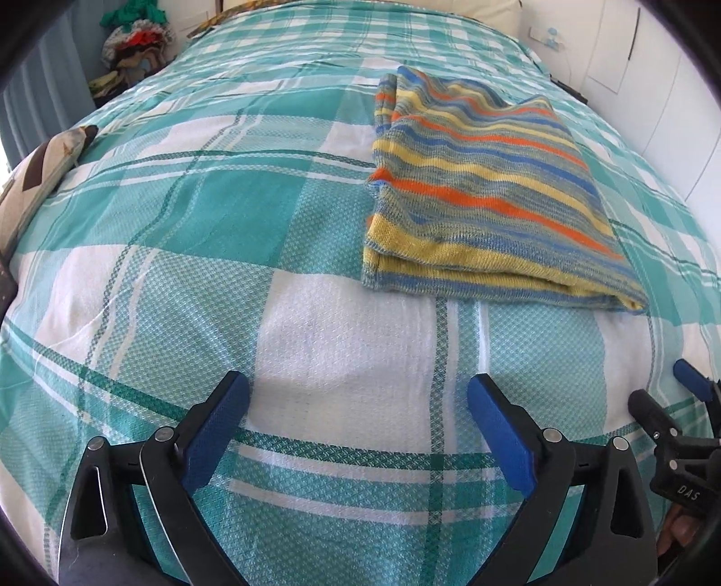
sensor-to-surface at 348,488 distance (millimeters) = 77
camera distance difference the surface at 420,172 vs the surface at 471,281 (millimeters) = 23
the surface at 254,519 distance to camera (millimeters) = 67
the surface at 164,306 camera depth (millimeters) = 102
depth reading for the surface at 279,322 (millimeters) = 105
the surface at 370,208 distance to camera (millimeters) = 143
